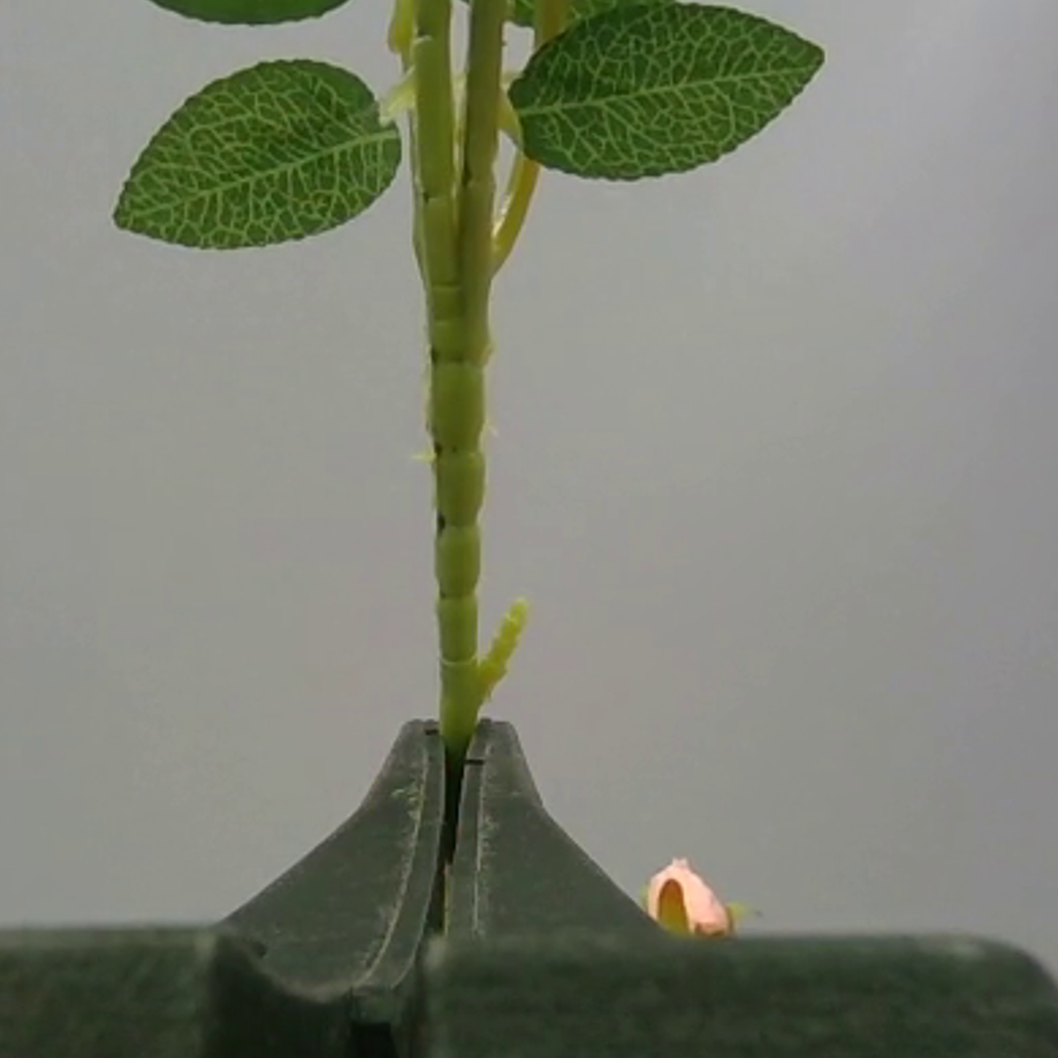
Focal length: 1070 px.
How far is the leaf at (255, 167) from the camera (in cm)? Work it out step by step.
Actual size ≈ 1.7 cm
Endpoints: (236, 74), (270, 241)
Size in the image = √((270 - 236)² + (241 - 74)²) = 170 px
Depth = focal length × actual size / size in the image = 1070 × 1.7 / 170 = 10.7 cm
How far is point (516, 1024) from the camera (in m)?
0.032
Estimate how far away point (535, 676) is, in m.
0.552
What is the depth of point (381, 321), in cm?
53.9
